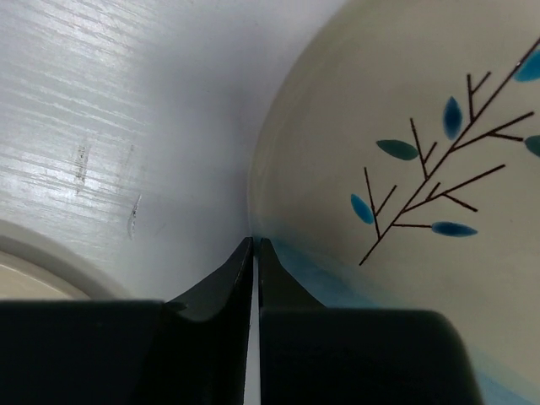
| jaw tip to the sprig drawing at [428, 177] distance (centimeters) | 8.5 |
